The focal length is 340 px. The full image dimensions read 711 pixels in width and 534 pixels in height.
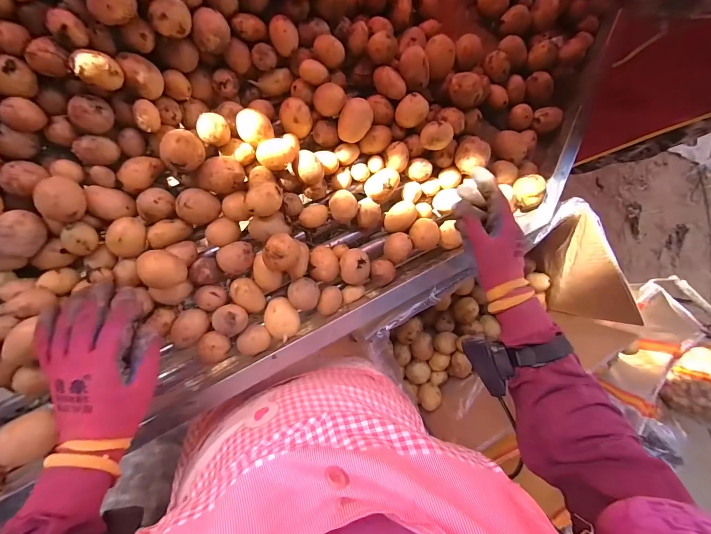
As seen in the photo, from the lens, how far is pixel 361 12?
19.01 inches

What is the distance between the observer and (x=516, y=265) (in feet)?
1.27

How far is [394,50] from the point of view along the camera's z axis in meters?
0.45

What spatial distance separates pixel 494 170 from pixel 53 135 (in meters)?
0.57

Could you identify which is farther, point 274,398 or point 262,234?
point 262,234

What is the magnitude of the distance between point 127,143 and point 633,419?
104.9 centimetres

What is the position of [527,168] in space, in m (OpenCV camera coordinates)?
(0.271, -0.156, 0.533)

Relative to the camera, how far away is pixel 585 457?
0.31 metres

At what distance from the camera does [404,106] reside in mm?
462

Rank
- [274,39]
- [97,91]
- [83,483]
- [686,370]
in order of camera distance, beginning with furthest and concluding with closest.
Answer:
[686,370] > [274,39] > [97,91] > [83,483]

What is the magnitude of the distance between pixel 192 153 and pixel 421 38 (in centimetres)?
35.4

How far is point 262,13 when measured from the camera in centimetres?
42.5

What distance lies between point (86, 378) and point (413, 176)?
452 mm

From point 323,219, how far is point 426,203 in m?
0.16

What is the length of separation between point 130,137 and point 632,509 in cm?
58.7

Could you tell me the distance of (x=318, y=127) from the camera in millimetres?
462

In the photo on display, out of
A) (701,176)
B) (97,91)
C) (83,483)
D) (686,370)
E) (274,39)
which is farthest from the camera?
(701,176)

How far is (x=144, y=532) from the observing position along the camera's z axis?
229 millimetres

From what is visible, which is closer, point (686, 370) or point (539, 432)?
point (539, 432)

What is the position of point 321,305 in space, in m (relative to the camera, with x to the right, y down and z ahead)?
(-0.047, 0.054, 0.467)

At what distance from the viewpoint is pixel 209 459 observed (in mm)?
341

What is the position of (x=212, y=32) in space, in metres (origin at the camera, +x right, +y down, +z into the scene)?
(-0.164, -0.267, 0.384)

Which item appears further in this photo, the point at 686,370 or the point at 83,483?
the point at 686,370
